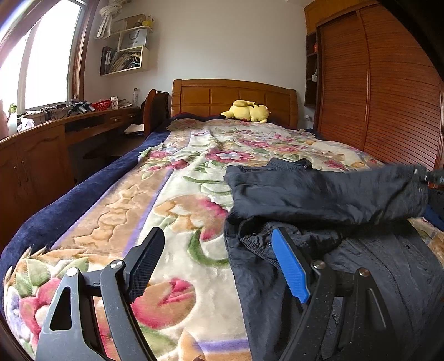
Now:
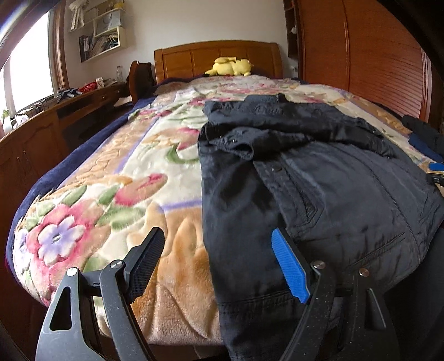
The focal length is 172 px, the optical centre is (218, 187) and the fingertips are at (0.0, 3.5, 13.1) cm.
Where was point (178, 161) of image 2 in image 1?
[204, 260]
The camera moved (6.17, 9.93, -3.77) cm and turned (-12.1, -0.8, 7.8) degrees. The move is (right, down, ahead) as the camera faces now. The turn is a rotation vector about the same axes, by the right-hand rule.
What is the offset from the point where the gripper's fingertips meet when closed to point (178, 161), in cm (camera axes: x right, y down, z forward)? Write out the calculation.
Match in image 1: (204, 260)
Lens distortion: too large to triangulate
Estimated depth: about 27.9 cm
Right of the camera = (x - centre x) * depth / focal length = (178 - 218) * 27.9 / 172 = -6.5 cm
Down from the camera = (y - centre y) * depth / focal length = (161 - 187) * 27.9 / 172 = -4.2 cm
Offset = (right, down, depth) - fingertips = (-6.5, -4.2, 27.9) - (0.0, 3.5, 13.1) = (-6.5, -7.7, 14.8) cm
Between the fingers? no
